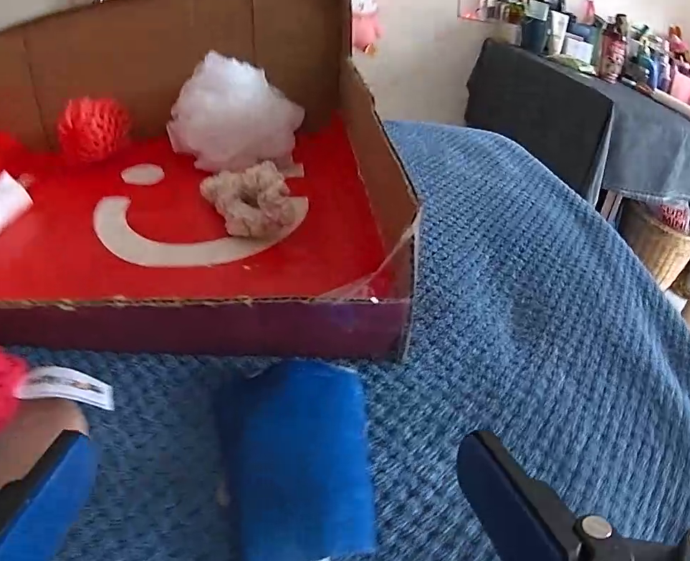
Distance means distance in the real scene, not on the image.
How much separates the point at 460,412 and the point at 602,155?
825 millimetres

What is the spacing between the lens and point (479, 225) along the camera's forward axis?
0.900 feet

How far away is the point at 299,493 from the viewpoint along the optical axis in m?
0.119

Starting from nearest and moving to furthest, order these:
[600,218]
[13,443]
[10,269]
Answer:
1. [13,443]
2. [10,269]
3. [600,218]

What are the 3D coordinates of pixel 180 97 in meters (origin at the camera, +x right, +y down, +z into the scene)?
(-0.115, -0.137, 0.286)

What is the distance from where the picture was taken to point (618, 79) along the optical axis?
1.033 metres

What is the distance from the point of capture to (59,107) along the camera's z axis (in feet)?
1.053

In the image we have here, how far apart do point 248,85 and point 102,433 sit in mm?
240

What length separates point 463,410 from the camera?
0.163 meters

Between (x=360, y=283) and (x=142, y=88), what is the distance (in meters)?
0.306

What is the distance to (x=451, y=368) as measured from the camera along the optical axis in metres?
0.179

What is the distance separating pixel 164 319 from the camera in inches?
5.65

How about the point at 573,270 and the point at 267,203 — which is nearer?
the point at 267,203

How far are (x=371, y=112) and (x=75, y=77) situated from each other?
0.285 m

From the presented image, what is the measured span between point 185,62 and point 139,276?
0.216m

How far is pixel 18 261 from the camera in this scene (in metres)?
0.207

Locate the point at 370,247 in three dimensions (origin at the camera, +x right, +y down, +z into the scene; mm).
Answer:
(12, -16, 215)

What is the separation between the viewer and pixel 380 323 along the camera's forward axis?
156 millimetres

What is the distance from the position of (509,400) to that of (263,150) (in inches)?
8.81

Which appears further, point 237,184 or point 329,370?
point 237,184

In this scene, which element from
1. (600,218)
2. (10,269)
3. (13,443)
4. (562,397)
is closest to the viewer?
(13,443)

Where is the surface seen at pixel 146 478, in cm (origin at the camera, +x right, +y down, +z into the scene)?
(-6.7, 6.8, 12.9)
